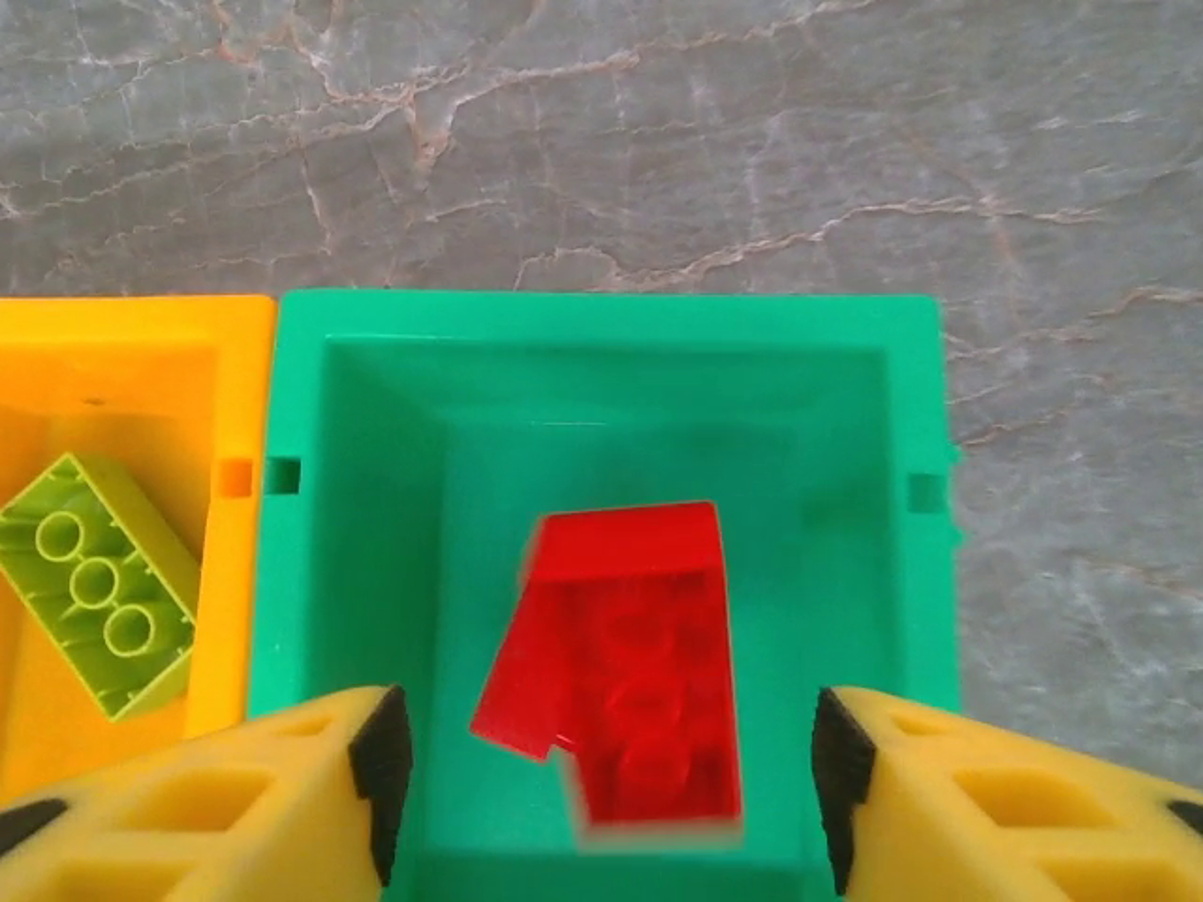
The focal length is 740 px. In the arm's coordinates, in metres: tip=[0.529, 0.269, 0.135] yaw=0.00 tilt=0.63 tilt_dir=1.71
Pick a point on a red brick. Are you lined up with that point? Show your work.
Red brick: pixel (630, 660)
Spot straight below the gripper: (641, 661)
Gap right in the picture ≈ -0.002 m
Gap up in the picture ≈ 0.000 m
Picture right, in the arm's axes = (cos(yaw), sin(yaw)) = (cos(0.00), sin(0.00)) = (1.000, 0.000)
Picture up, in the arm's axes = (-sin(yaw), cos(yaw)) = (0.000, 1.000)
Move = gap right · picture right + gap up · picture up = -0.002 · (1.000, 0.000) + 0.000 · (0.000, 1.000) = (-0.002, 0.000) m
Goal = tip + move = (0.529, 0.269) + (-0.002, 0.000) = (0.527, 0.269) m
Length of the move = √((-0.002)² + 0.000²) = 0.002 m
Lined up (within 0.02 m)? 0.002 < 0.02, so yes
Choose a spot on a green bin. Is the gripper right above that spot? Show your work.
Green bin: pixel (301, 564)
Spot straight below the gripper: (641, 661)
Gap right in the picture ≈ -0.057 m
Gap up in the picture ≈ 0.020 m
Picture right, in the arm's axes = (cos(yaw), sin(yaw)) = (cos(0.00), sin(0.00)) = (1.000, 0.000)
Picture up, in the arm's axes = (-sin(yaw), cos(yaw)) = (0.000, 1.000)
Move = gap right · picture right + gap up · picture up = -0.057 · (1.000, 0.000) + 0.020 · (0.000, 1.000) = (-0.057, 0.020) m
Goal = tip + move = (0.529, 0.269) + (-0.057, 0.020) = (0.472, 0.289) m
Length of the move = √((-0.057)² + 0.020²) = 0.060 m
Lined up (within 0.02 m)? 0.060 ≥ 0.02, so no
